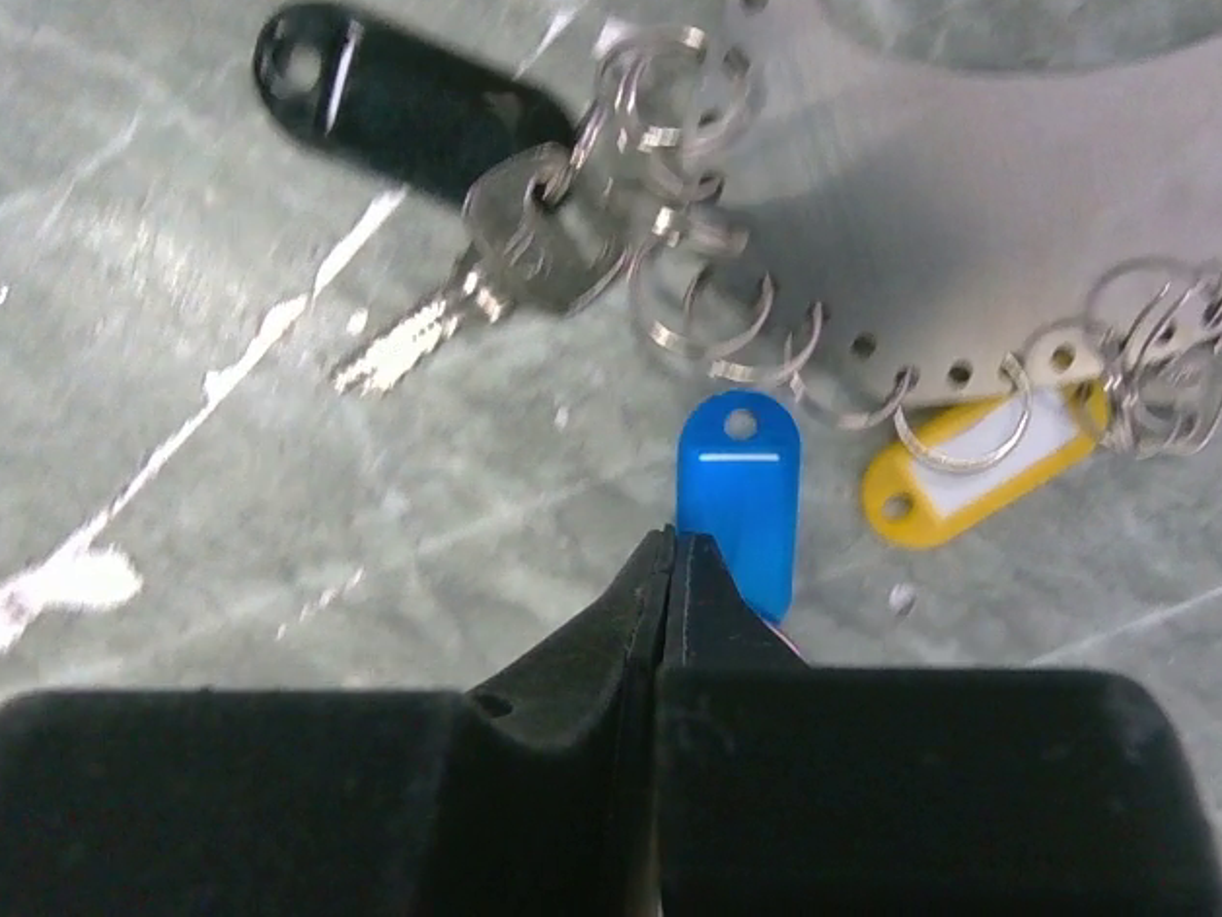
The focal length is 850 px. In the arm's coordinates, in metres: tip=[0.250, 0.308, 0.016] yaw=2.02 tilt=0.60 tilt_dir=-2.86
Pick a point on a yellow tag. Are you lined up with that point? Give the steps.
Yellow tag: pixel (925, 507)
Going straight down, the gripper lands at: (678, 537)
Offset right in the picture ≈ 0.046 m
Offset up in the picture ≈ 0.005 m
Picture right, in the arm's axes = (cos(yaw), sin(yaw)) = (cos(2.02), sin(2.02)) = (-0.434, 0.901)
Picture up, in the arm's axes = (-sin(yaw), cos(yaw)) = (-0.901, -0.434)
Move = offset right × picture right + offset up × picture up = 0.046 × (-0.434, 0.901) + 0.005 × (-0.901, -0.434) = (-0.024, 0.039) m
Goal = tip + move = (0.250, 0.308) + (-0.024, 0.039) = (0.226, 0.347) m
Distance to move = √((-0.024)² + 0.039²) = 0.046 m
Lined up (within 0.02 m)? 0.046 ≥ 0.02, so no
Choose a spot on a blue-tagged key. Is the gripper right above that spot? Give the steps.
Blue-tagged key: pixel (742, 440)
Going straight down, the gripper lands at: (678, 537)
Offset right in the picture ≈ 0.011 m
Offset up in the picture ≈ 0.020 m
Picture right, in the arm's axes = (cos(yaw), sin(yaw)) = (cos(2.02), sin(2.02)) = (-0.434, 0.901)
Picture up, in the arm's axes = (-sin(yaw), cos(yaw)) = (-0.901, -0.434)
Move = offset right × picture right + offset up × picture up = 0.011 × (-0.434, 0.901) + 0.020 × (-0.901, -0.434) = (-0.023, 0.001) m
Goal = tip + move = (0.250, 0.308) + (-0.023, 0.001) = (0.227, 0.309) m
Distance to move = √((-0.023)² + 0.001²) = 0.023 m
Lined up (within 0.02 m)? 0.023 ≥ 0.02, so no
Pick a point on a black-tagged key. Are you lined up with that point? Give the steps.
Black-tagged key: pixel (380, 98)
Going straight down, the gripper lands at: (678, 537)
Offset right in the picture ≈ -0.043 m
Offset up in the picture ≈ 0.074 m
Picture right, in the arm's axes = (cos(yaw), sin(yaw)) = (cos(2.02), sin(2.02)) = (-0.434, 0.901)
Picture up, in the arm's axes = (-sin(yaw), cos(yaw)) = (-0.901, -0.434)
Move = offset right × picture right + offset up × picture up = -0.043 × (-0.434, 0.901) + 0.074 × (-0.901, -0.434) = (-0.048, -0.071) m
Goal = tip + move = (0.250, 0.308) + (-0.048, -0.071) = (0.202, 0.237) m
Distance to move = √((-0.048)² + (-0.071)²) = 0.086 m
Lined up (within 0.02 m)? 0.086 ≥ 0.02, so no
